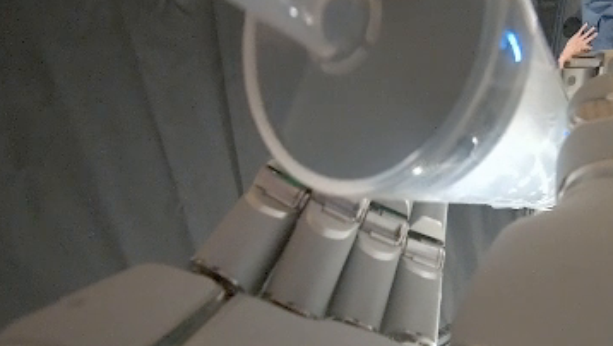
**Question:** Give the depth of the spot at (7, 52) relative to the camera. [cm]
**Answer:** Its depth is about 51.4 centimeters.

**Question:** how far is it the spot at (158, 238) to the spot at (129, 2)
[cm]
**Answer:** It comes to 28.4 centimeters.

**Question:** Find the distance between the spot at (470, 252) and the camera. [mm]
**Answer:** Estimated at 922 millimeters.

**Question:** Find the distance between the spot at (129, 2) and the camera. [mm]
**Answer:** Approximately 541 millimeters.

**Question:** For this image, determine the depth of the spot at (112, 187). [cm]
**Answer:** It's about 58.0 centimeters away.

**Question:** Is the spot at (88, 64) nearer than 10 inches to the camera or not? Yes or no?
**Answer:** no

